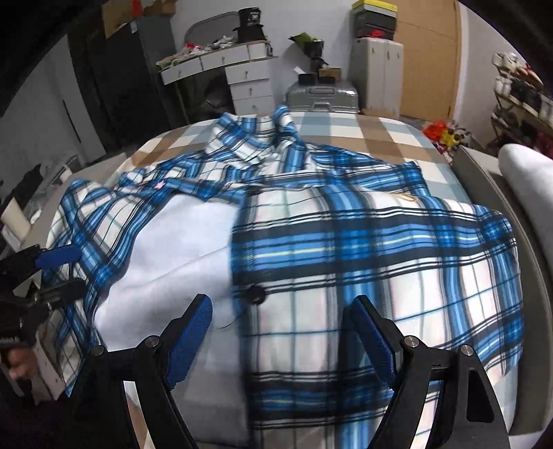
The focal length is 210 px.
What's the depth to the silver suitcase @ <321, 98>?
106.8 cm
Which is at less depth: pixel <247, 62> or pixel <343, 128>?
pixel <343, 128>
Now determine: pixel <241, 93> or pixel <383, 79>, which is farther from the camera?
pixel <241, 93>
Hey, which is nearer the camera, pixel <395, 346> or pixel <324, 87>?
pixel <395, 346>
